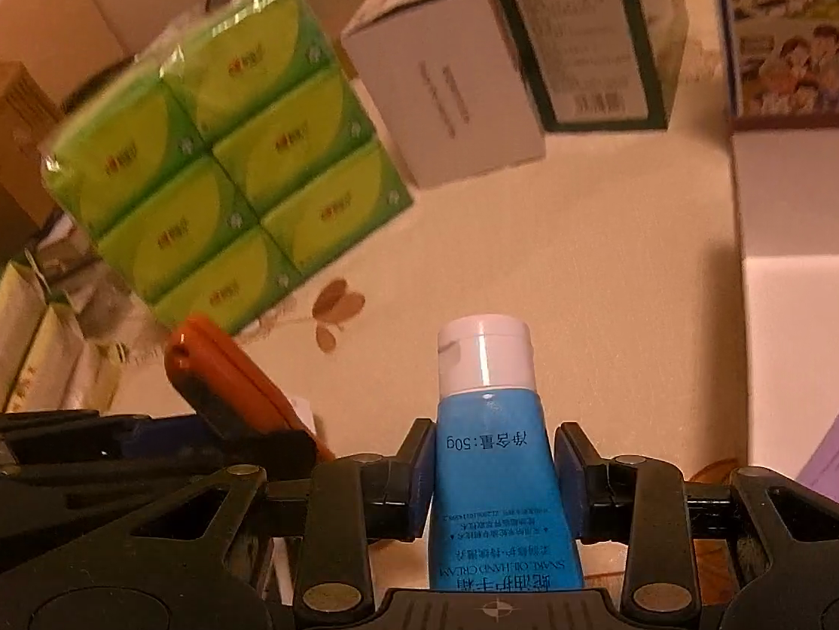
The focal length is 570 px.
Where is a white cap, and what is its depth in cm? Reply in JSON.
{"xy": [483, 351], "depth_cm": 14.2}
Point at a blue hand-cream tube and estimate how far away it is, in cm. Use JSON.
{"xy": [499, 531], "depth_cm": 11.6}
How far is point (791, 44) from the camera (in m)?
0.35
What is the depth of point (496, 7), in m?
0.44
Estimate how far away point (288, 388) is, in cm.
43.7
